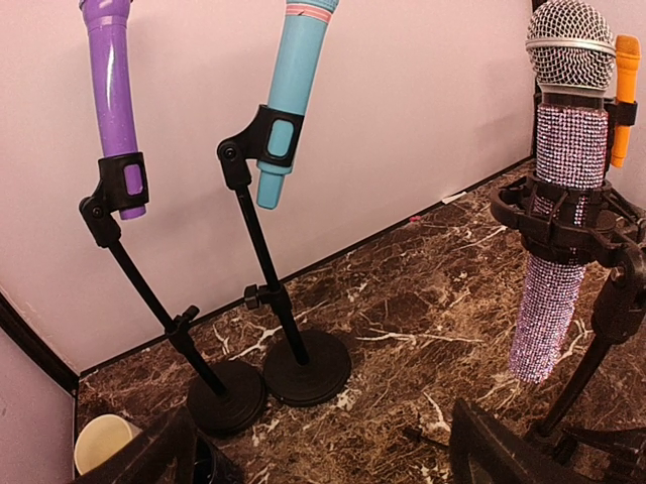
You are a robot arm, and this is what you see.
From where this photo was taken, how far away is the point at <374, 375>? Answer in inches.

15.8 inches

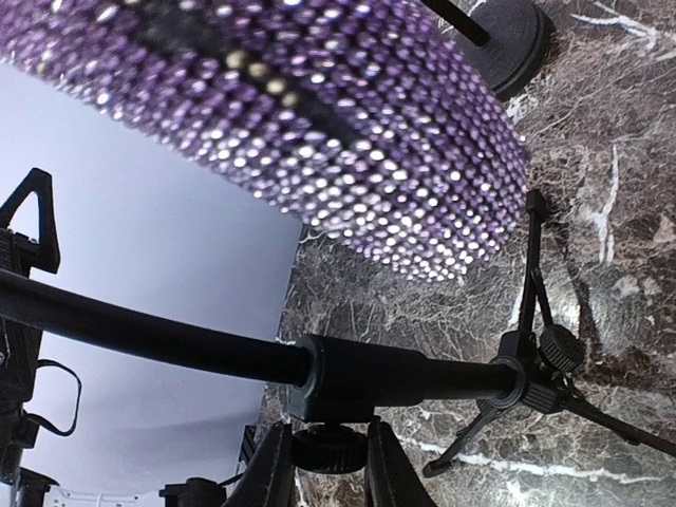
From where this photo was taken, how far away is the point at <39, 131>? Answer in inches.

17.5 inches

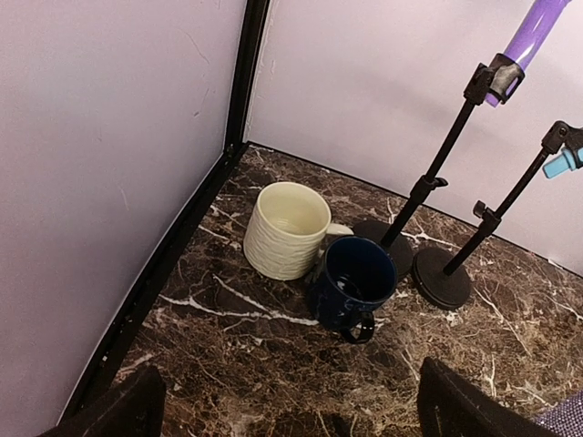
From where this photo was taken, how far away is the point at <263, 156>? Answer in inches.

22.3 inches

